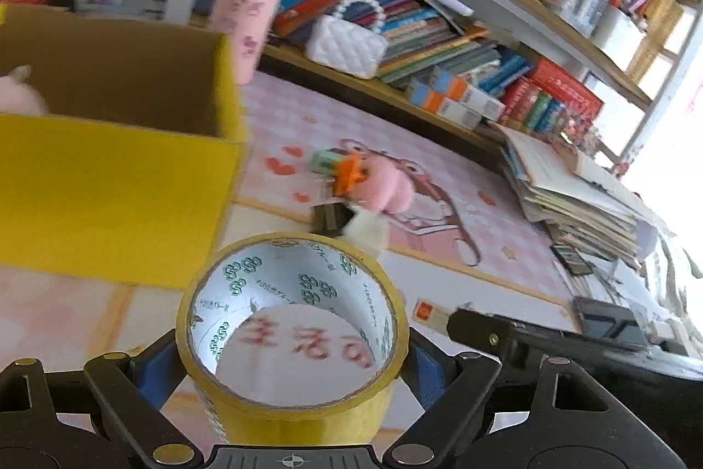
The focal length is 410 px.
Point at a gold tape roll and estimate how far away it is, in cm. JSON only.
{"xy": [355, 274], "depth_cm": 13.0}
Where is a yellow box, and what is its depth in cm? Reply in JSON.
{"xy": [116, 186], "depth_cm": 20.3}
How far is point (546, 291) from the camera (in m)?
0.462
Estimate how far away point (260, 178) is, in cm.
40.8
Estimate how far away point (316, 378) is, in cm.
25.8
